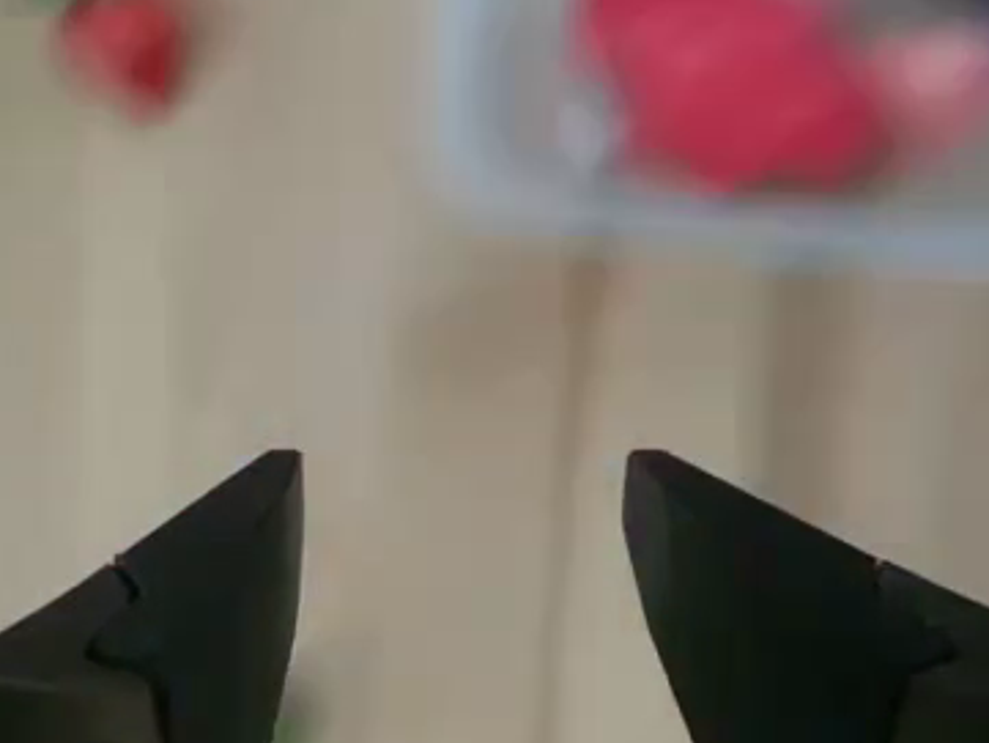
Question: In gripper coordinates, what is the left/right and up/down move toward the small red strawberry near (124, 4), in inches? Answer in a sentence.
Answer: The sideways and vertical offset from the gripper's axis to the small red strawberry near (124, 4) is 3.0 inches to the left and 2.3 inches up.

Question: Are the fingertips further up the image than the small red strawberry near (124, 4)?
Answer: No.

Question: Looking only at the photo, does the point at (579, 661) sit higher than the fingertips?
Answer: No.

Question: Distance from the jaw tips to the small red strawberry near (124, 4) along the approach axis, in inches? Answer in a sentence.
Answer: The along-axis distance from the fingertips to the small red strawberry near (124, 4) works out to 5.3 inches.

